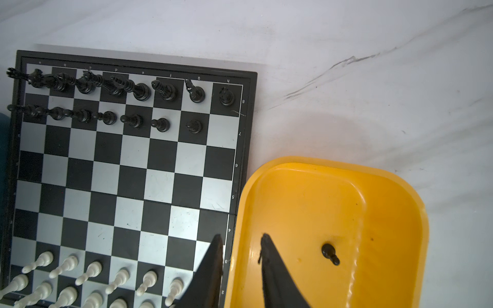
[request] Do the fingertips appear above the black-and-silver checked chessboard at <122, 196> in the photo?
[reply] No.
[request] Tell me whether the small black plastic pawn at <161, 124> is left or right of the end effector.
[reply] The small black plastic pawn at <161, 124>? left.
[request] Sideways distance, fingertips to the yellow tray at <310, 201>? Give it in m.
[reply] Should be 0.090 m to the right.
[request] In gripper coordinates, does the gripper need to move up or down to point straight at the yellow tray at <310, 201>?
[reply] In the gripper's frame, pointing straight at the yellow tray at <310, 201> requires the gripper to move down.
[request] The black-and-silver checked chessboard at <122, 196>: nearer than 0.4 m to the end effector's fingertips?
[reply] Yes.
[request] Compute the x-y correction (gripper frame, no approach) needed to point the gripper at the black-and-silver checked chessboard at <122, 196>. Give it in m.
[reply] Move 0.145 m to the left and 0.063 m down.
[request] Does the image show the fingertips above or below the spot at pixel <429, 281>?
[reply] The fingertips appear above the spot at pixel <429, 281> in the image.
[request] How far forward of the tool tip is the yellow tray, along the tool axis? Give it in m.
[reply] 0.099 m or so.
